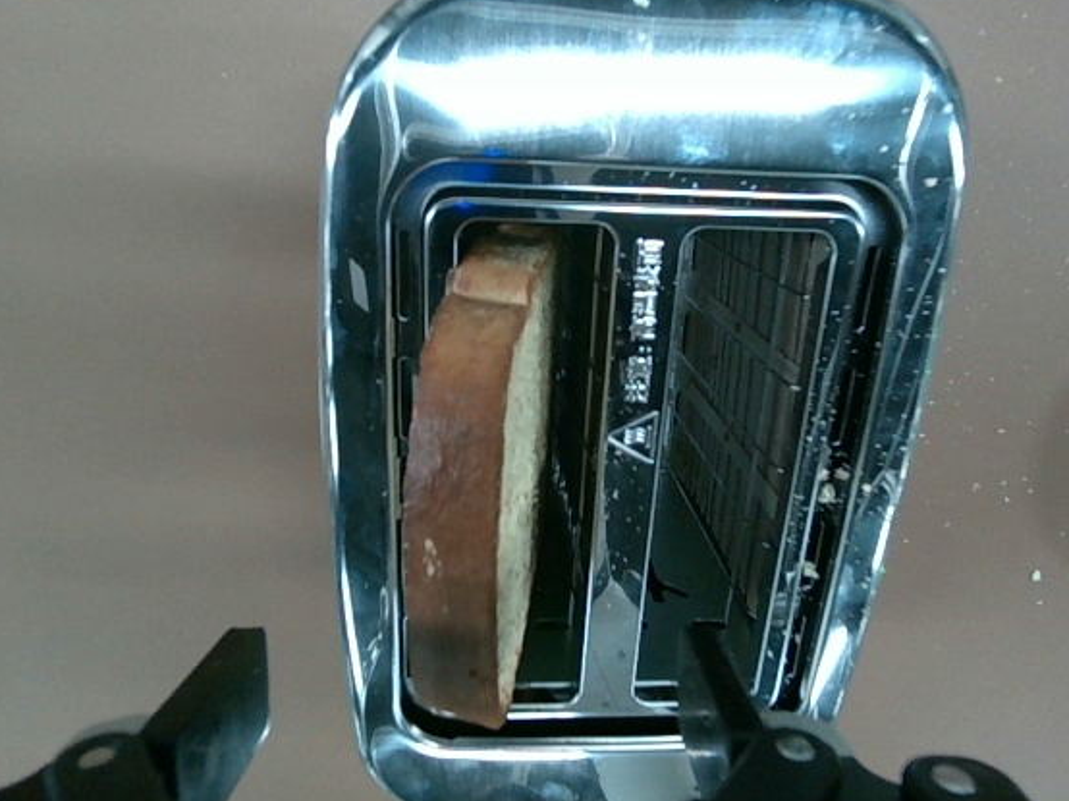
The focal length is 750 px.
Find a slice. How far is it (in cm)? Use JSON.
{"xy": [483, 385], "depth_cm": 13.8}
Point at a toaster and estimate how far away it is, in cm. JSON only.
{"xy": [732, 136], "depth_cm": 16.2}
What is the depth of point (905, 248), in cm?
17.4
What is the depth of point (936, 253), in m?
0.176
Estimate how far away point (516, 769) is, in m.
0.220
